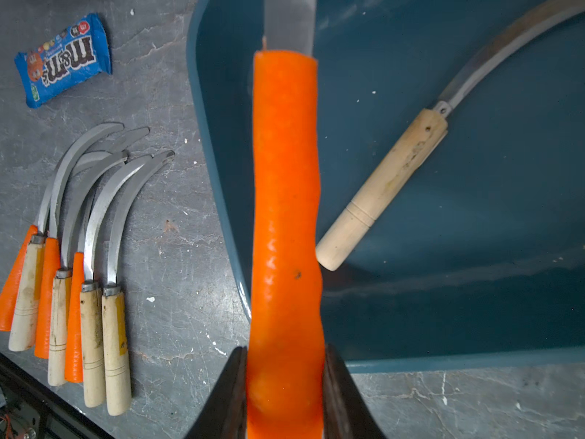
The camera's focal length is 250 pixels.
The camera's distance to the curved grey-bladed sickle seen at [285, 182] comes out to 65 mm.
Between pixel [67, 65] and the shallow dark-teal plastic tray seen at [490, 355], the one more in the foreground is the shallow dark-teal plastic tray seen at [490, 355].
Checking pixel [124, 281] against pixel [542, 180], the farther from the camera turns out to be pixel [124, 281].
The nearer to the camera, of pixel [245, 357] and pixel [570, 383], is pixel [245, 357].
